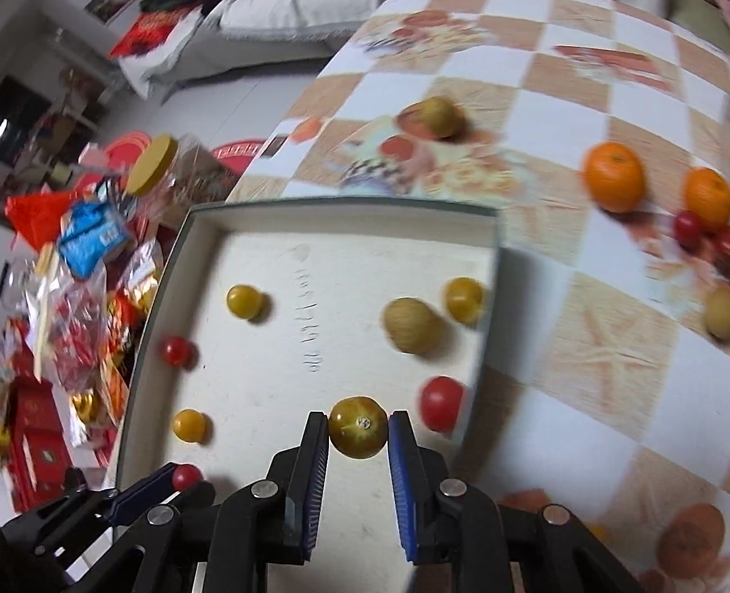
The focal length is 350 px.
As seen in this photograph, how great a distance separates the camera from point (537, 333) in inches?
5.92

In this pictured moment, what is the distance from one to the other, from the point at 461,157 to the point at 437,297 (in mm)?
96

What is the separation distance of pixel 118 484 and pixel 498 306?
28.4cm

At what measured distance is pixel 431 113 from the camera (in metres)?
0.193

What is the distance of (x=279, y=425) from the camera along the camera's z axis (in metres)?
0.179

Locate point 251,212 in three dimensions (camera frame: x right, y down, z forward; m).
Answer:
(-0.073, -0.056, 0.212)

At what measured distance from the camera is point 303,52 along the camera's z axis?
1038mm

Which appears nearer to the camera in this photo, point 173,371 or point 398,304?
point 398,304

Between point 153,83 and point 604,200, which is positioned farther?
point 153,83

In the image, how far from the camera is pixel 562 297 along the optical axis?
15.1cm

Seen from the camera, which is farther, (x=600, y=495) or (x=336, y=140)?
(x=336, y=140)

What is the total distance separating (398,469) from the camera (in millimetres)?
83

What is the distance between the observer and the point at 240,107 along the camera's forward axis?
4.657ft

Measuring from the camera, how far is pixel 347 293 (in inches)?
7.54

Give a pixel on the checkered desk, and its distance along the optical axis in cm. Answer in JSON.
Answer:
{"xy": [578, 318], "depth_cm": 14.4}

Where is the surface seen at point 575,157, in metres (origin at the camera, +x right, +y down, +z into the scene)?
(0.126, -0.088, 0.170)

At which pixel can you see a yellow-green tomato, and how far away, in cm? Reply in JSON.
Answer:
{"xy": [359, 427], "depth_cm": 11.0}

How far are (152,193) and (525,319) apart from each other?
493mm

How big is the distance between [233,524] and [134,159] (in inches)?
39.76
